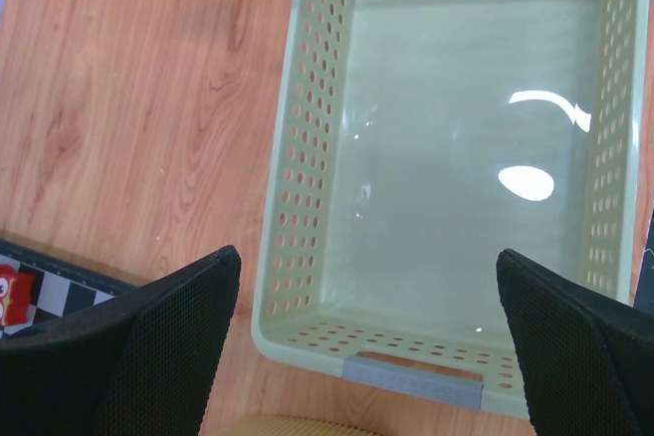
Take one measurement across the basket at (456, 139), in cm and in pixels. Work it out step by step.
Real span ~ 20.8 cm
Edges: (274, 153), (635, 193)
Apparent span = sqrt((635 - 274)**2 + (193 - 153)**2) = 363 px
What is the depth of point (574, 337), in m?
0.09
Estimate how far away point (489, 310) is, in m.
0.31
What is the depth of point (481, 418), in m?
0.30
